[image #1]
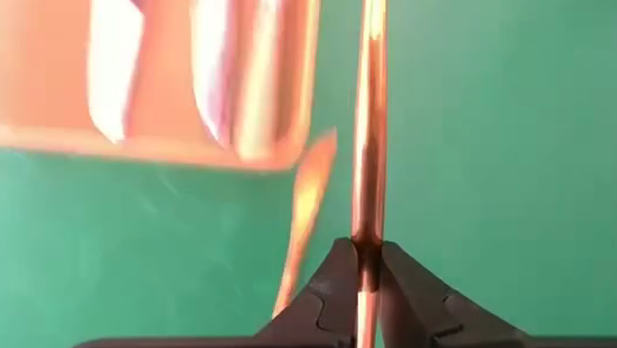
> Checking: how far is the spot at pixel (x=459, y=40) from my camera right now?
0.230 m
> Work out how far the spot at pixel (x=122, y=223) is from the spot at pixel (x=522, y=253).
0.229 m
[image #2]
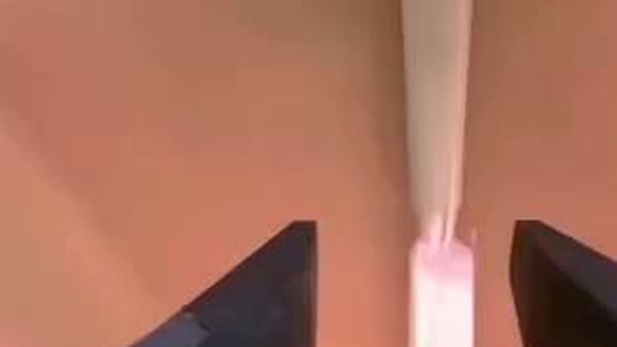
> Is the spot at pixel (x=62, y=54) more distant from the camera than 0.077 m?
yes
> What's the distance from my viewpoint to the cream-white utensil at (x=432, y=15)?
0.174 m
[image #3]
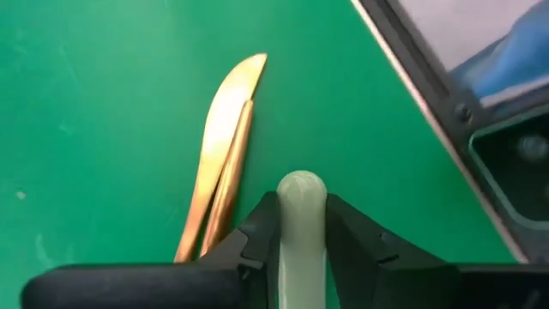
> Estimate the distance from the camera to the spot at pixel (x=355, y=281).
0.074 m
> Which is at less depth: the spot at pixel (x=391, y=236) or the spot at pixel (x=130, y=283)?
the spot at pixel (x=130, y=283)
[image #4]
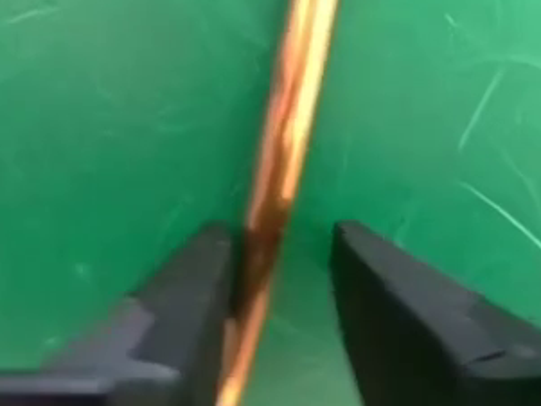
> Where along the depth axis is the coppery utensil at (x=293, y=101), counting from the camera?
0.094 m
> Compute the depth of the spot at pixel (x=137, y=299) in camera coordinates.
0.074 m
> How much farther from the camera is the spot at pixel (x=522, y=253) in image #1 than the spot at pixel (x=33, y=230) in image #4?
0.122 m
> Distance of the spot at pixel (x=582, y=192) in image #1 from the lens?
0.221 m
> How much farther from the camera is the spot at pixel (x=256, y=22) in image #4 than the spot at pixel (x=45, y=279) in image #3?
0.057 m
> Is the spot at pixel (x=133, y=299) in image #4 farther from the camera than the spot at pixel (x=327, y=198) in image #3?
no
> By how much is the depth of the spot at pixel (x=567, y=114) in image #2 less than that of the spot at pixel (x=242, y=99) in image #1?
0.034 m
